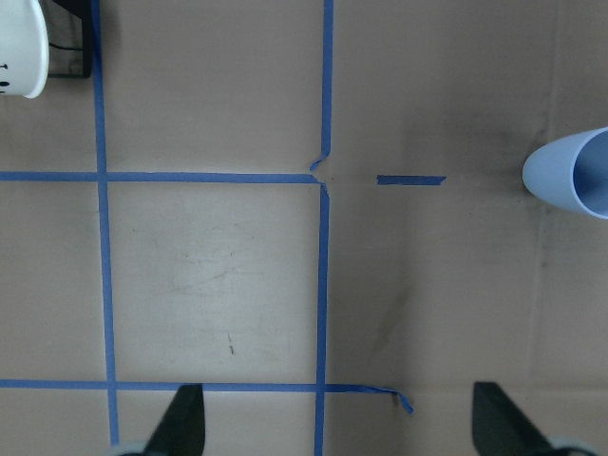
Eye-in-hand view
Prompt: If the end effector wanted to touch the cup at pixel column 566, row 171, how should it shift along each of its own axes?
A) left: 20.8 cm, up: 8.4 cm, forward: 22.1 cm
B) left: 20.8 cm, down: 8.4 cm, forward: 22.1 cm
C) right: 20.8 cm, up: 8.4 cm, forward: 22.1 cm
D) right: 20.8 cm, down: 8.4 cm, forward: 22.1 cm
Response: C)

